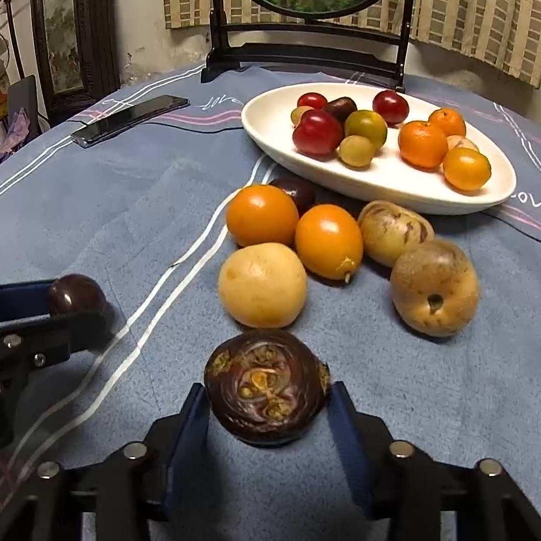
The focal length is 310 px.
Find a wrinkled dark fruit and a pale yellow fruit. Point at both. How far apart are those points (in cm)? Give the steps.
Wrinkled dark fruit: at (266, 384), depth ≈ 10.6 cm
Pale yellow fruit: at (263, 279), depth ≈ 12.5 cm
Difference across the image ≈ 3.8 cm
Depth difference = 12.5 - 10.6 = 1.9 cm
Straight-line distance = √(difference across the image² + depth difference²) = √(3.8² + 1.9²) = 4.2 cm
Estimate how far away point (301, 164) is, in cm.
17.9
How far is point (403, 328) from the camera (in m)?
0.14
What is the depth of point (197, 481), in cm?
10.3
